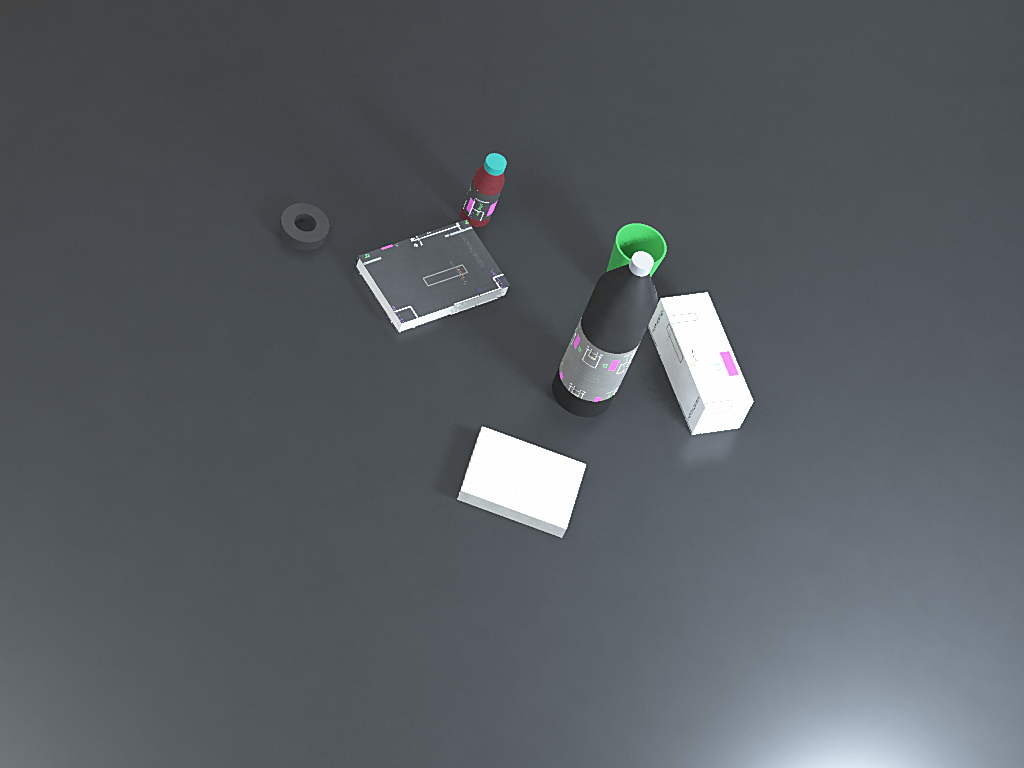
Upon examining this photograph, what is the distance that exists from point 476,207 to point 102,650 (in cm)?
92.7

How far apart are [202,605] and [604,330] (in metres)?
0.667

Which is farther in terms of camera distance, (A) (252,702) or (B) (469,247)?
(B) (469,247)

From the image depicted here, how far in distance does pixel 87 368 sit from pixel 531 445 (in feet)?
2.024

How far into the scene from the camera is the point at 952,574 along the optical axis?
512.7 cm

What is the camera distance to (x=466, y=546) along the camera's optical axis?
4948 mm

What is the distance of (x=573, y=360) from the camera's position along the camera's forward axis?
198.96 inches

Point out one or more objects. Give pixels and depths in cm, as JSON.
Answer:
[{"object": "bottle", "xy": [484, 191], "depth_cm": 520.8}]

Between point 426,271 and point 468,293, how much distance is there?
2.65 inches

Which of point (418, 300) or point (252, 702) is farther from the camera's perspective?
point (418, 300)

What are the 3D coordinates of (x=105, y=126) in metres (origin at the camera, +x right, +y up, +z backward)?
(-0.579, 0.366, -5.208)

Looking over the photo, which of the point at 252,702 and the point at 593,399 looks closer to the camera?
the point at 252,702

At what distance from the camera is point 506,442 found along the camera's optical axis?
5034 mm

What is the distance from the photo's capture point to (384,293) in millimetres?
5129

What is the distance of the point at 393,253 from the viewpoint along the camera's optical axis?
5174 millimetres

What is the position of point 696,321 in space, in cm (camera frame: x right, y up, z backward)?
(26.1, 8.9, -518.4)

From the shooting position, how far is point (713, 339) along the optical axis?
5.173 meters

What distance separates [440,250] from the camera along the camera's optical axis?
5.199 m
